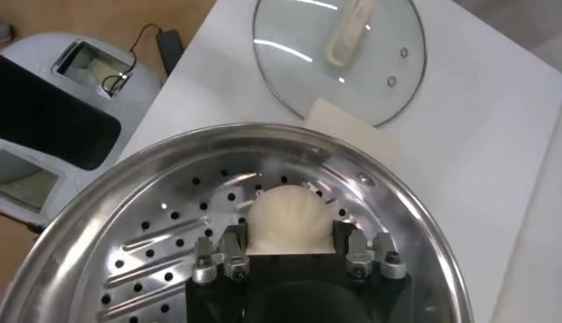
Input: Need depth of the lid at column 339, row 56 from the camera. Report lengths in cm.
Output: 40.4 centimeters, roughly.
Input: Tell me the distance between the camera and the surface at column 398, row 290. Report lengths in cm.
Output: It's about 13.8 centimeters away.
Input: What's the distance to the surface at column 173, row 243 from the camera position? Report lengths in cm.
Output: Looks like 24.2 centimeters.
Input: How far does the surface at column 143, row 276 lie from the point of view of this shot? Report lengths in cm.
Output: Roughly 23.6 centimeters.
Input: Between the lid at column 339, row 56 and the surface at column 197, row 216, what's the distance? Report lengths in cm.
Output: Somewhere around 29.4 centimeters.
